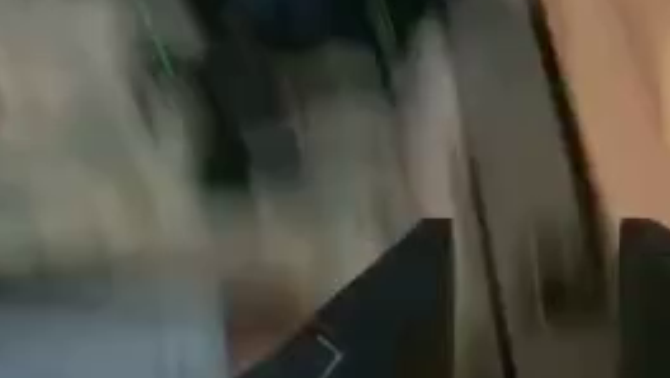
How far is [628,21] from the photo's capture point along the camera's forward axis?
0.408 meters

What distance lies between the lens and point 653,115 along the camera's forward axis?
0.385 m

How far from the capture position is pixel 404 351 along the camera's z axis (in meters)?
0.072

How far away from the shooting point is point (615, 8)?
0.422m

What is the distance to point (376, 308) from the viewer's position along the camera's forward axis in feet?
0.265

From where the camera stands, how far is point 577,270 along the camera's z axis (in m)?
0.442

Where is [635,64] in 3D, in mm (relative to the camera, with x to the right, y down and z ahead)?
(153, -63, 401)

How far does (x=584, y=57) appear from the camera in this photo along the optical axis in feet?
1.479

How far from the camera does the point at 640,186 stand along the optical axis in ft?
1.284

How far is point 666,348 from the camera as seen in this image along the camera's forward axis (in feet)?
0.269
